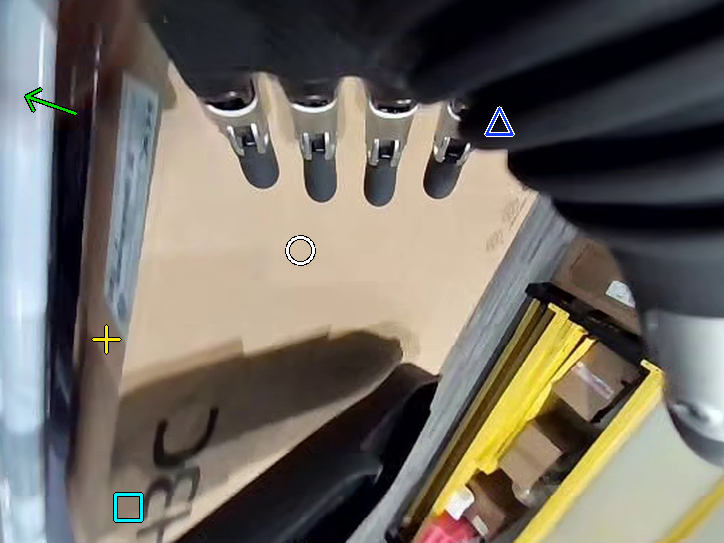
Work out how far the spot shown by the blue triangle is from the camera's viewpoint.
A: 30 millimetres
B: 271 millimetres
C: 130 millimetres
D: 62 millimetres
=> D
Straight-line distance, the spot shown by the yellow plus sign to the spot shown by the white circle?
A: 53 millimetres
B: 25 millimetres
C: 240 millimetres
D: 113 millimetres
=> D
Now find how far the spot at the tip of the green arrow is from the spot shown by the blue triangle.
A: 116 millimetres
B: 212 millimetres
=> B
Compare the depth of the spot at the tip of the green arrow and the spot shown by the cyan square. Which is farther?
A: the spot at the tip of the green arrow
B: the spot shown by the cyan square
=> B
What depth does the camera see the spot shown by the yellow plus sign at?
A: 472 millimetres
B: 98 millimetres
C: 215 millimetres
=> C
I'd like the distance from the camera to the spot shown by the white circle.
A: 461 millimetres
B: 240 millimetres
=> B
